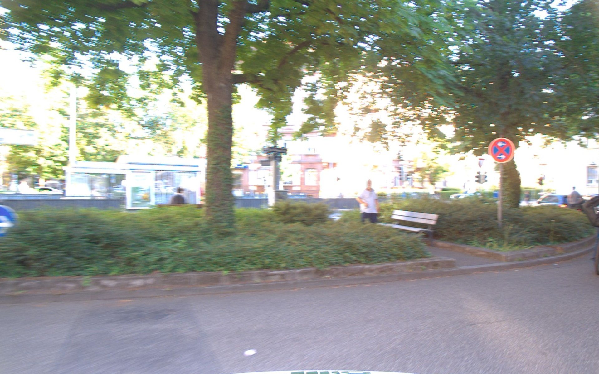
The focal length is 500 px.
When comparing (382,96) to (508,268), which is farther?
(382,96)

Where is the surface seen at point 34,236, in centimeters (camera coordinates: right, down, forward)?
(-404, 75, 753)

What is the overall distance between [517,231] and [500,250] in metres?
2.02

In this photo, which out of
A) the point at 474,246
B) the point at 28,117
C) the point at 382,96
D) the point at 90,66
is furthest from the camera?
the point at 28,117

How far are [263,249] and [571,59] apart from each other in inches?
593

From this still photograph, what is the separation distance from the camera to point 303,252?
29.3ft

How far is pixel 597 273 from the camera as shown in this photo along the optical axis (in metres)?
9.52

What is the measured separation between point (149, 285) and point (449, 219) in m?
8.60

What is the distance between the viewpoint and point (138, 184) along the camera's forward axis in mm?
25452

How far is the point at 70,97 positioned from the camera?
45.9m

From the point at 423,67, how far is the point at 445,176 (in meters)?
69.5

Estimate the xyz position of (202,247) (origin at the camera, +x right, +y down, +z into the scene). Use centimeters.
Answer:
(-180, 108, 889)

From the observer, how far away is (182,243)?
808 centimetres

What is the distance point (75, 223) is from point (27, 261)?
0.91 m

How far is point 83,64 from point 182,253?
8443mm

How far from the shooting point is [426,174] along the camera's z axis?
70.4 meters

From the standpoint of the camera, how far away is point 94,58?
1431 cm

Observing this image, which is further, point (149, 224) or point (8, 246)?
point (149, 224)

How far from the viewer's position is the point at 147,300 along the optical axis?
710cm

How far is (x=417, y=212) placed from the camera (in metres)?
13.7

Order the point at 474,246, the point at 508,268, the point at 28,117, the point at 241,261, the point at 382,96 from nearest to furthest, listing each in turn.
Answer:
the point at 241,261 < the point at 508,268 < the point at 474,246 < the point at 382,96 < the point at 28,117

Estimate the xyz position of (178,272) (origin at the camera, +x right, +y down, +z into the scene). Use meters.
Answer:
(-1.98, 1.33, 7.93)

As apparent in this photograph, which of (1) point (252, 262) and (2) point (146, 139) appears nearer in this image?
(1) point (252, 262)
